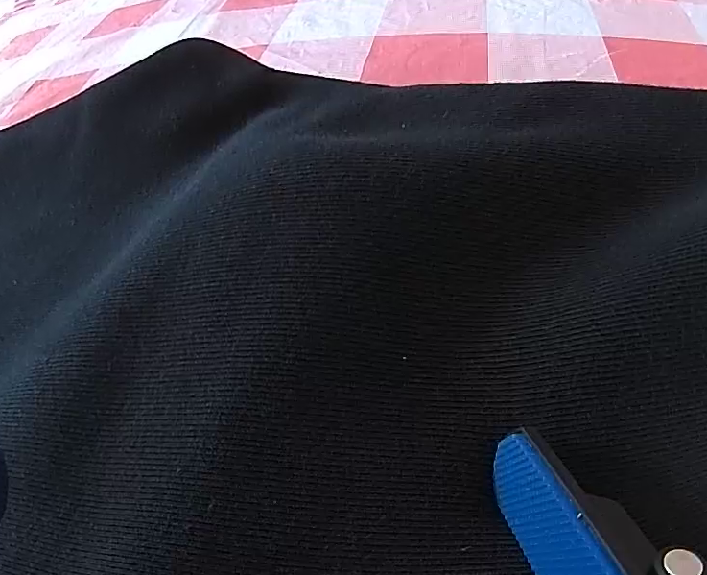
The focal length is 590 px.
The spot at pixel (342, 216) and the spot at pixel (697, 36): distance (centimetres)? Use a full sentence. -> A string stretched from the spot at pixel (342, 216) to the spot at pixel (697, 36) would measure 22.8 cm.
Need to know if the spot at pixel (659, 374) is further from the camera than the spot at pixel (342, 216). -> No.
Seen from the camera, which is farther off, the spot at pixel (20, 325) or the spot at pixel (353, 417)? Use a full sentence. -> Of the spot at pixel (20, 325) and the spot at pixel (353, 417), the camera is farther from the spot at pixel (20, 325).
How far would I have to move to get from the spot at pixel (659, 374) to the spot at pixel (20, 325) in a straight line (centimetres)? Use a full sentence. -> The spot at pixel (20, 325) lies at a distance from the spot at pixel (659, 374) of about 17.3 cm.
Measure the spot at pixel (541, 250) to the spot at pixel (353, 417), straight line. Report lengths in centimetres. Use a full sentence. -> The direct distance between the spot at pixel (541, 250) and the spot at pixel (353, 417) works out to 6.1 cm.
